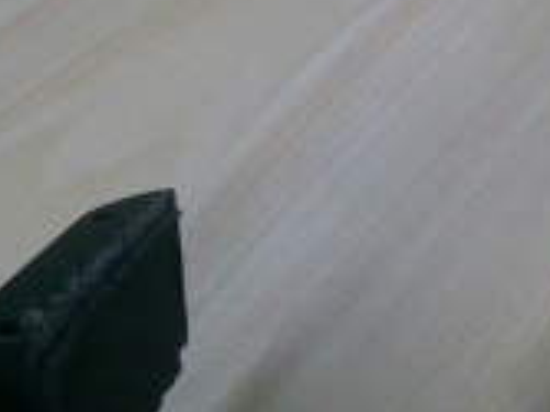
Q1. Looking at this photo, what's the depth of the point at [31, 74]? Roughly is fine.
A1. 162 mm

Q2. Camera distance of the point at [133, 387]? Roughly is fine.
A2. 85 mm

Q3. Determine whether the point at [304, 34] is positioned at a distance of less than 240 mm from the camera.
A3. yes

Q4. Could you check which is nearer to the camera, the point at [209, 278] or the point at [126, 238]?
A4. the point at [126, 238]

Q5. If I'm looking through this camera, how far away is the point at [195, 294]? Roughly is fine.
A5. 132 mm

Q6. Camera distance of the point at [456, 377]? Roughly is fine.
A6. 117 mm

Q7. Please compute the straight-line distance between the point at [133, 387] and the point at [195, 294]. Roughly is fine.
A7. 48 mm

